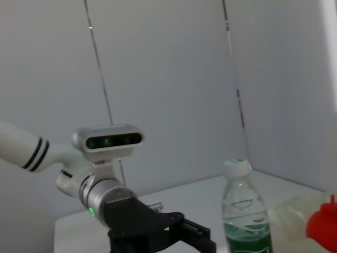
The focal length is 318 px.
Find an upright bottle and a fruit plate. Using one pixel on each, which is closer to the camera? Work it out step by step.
Upright bottle: pixel (245, 216), depth ≈ 40.7 cm
Fruit plate: pixel (289, 216), depth ≈ 53.9 cm
Depths: 40.7 < 53.9
Closer: upright bottle
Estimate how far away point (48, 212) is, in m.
0.867
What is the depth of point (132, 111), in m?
0.914
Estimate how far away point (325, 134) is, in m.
0.720
